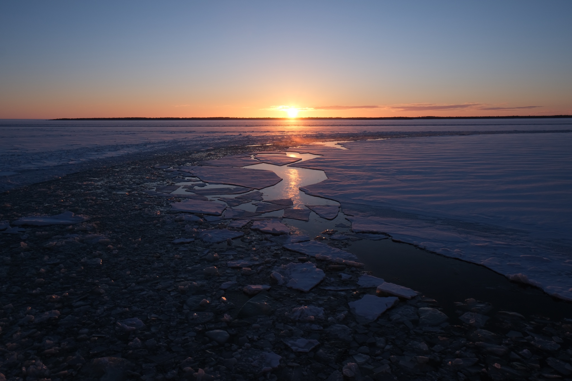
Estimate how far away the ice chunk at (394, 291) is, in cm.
276.0
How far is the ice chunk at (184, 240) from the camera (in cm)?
398.9
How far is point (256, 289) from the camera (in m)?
2.826
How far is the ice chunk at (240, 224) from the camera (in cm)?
473.0
